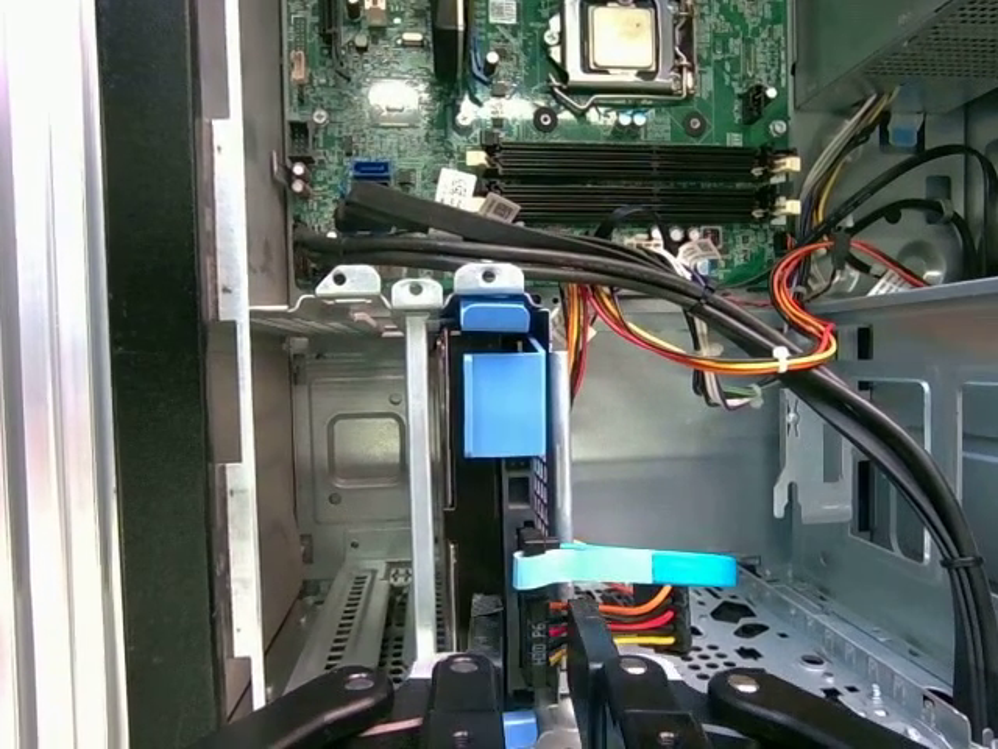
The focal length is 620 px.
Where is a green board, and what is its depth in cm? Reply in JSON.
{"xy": [345, 92], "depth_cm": 28.2}
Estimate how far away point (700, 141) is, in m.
0.303
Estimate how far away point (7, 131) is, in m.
0.125
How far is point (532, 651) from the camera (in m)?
0.152
